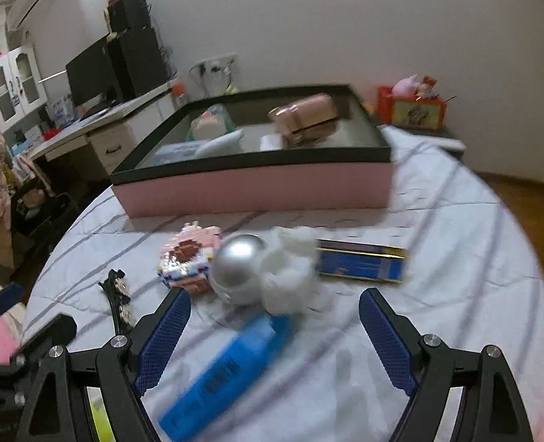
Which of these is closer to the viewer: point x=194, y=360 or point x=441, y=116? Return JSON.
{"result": "point x=194, y=360"}

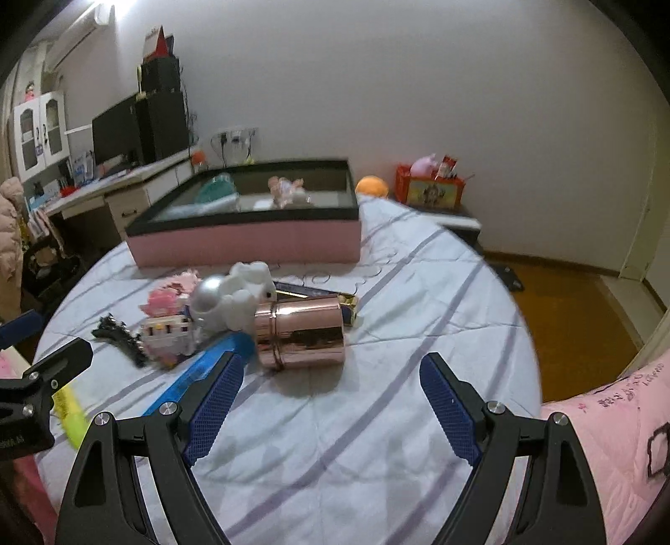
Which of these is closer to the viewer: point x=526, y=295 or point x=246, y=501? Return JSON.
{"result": "point x=246, y=501"}

